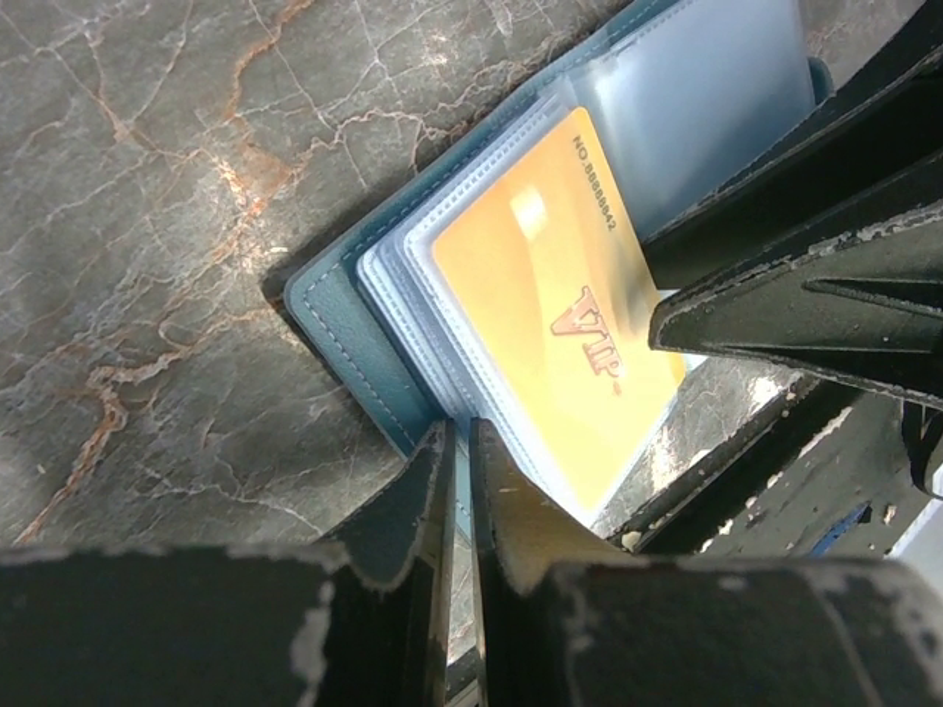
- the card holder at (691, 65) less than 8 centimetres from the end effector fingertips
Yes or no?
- no
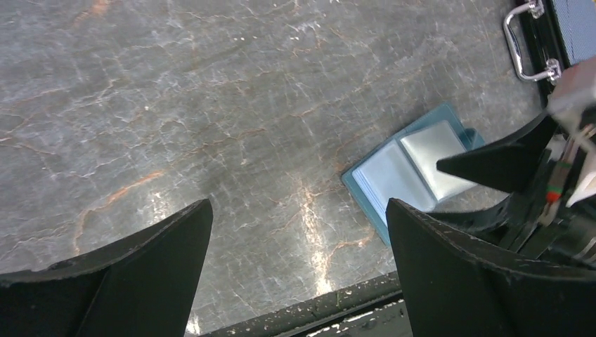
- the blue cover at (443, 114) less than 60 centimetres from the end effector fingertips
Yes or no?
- yes
